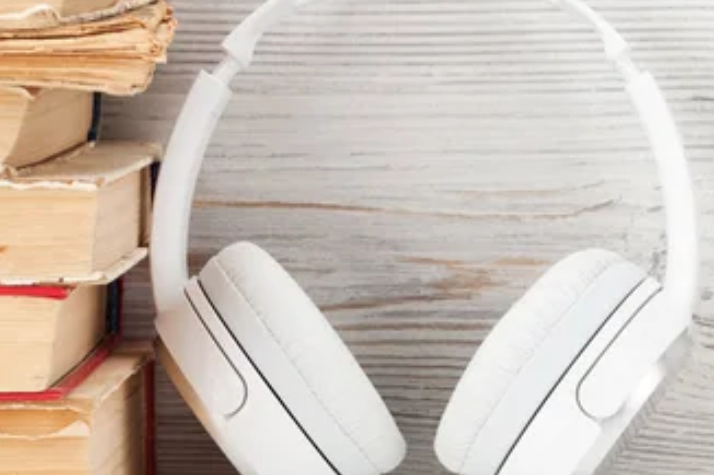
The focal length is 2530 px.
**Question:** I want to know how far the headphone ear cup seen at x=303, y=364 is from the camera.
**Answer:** 30.5 inches

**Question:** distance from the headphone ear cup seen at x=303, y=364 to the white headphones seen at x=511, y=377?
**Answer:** 2.5 inches

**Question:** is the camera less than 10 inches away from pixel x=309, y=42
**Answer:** no

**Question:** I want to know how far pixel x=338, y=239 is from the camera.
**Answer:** 33.3 inches

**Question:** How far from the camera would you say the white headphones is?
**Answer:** 30.3 inches

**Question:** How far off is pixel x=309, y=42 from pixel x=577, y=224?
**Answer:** 4.2 inches

